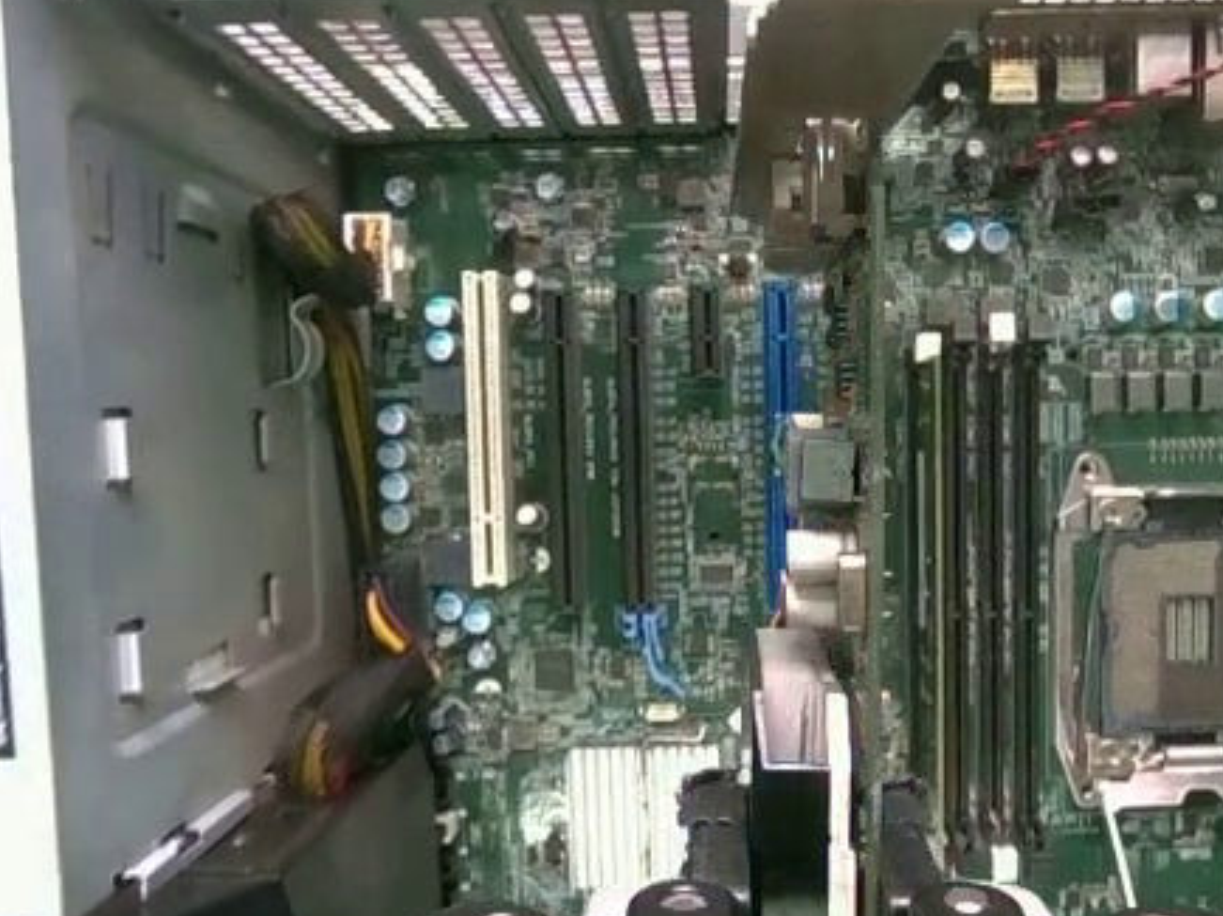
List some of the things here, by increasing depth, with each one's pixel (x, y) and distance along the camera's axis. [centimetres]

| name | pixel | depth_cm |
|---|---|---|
| white heat sink | [271, 49] | 22.8 |
| white heat sink | [367, 43] | 22.9 |
| black cable bundle | [291, 229] | 24.2 |
| blue cable | [655, 655] | 30.6 |
| white heat sink | [624, 830] | 31.5 |

